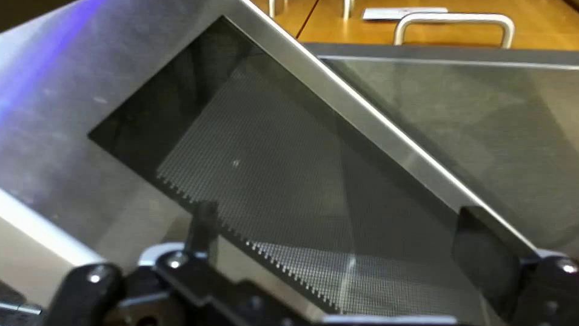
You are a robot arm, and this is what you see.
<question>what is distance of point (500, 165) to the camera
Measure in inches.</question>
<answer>15.4 in, roughly.</answer>
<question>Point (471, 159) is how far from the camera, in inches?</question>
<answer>About 15.5 in.</answer>
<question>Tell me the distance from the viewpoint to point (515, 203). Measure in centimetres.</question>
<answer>It's roughly 40.9 cm from the lens.</answer>
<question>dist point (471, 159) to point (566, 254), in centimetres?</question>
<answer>Straight line: 13.6 cm.</answer>
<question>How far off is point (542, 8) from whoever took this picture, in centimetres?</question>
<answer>Roughly 55.0 cm.</answer>
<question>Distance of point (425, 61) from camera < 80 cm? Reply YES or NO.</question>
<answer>YES.</answer>
